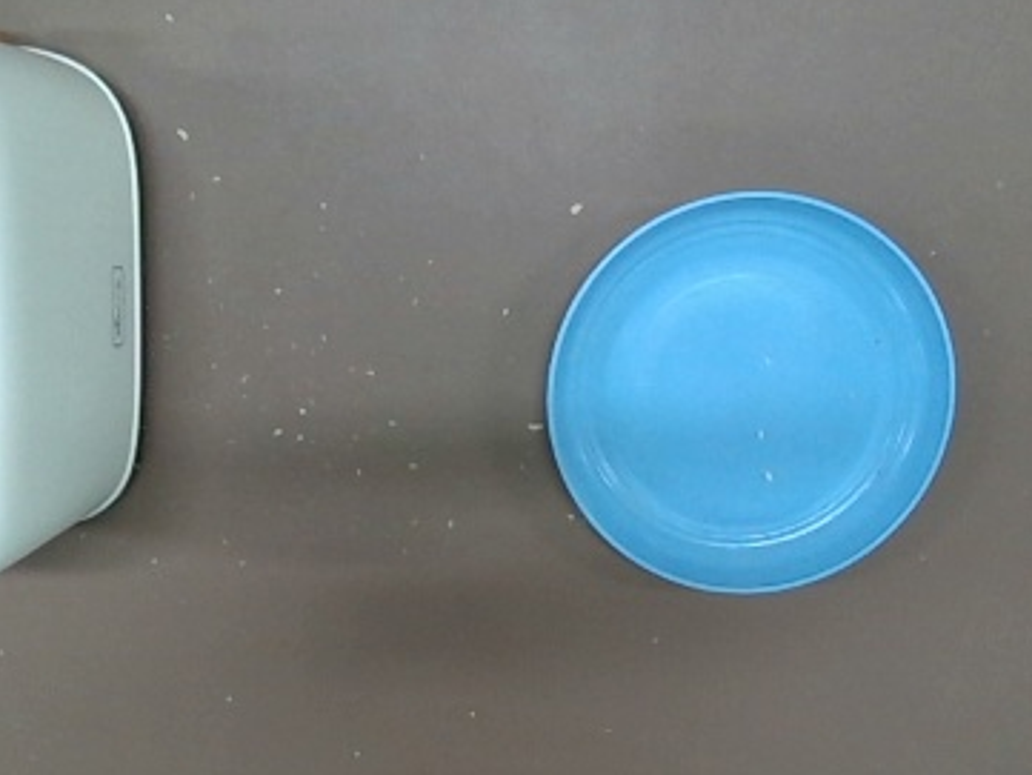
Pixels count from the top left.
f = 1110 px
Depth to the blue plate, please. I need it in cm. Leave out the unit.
55.2
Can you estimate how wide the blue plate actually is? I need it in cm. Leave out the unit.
19.8
